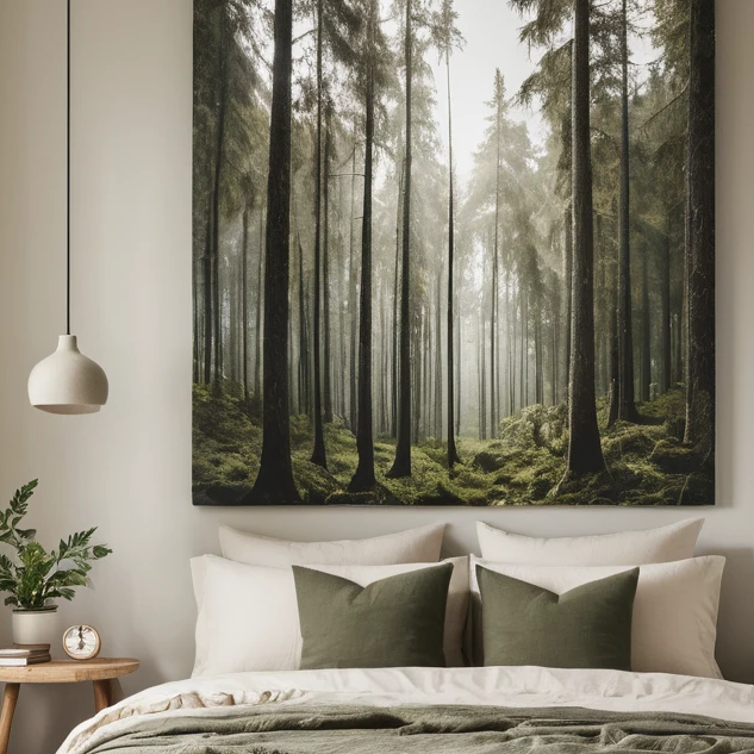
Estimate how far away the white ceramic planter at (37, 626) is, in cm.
419.9
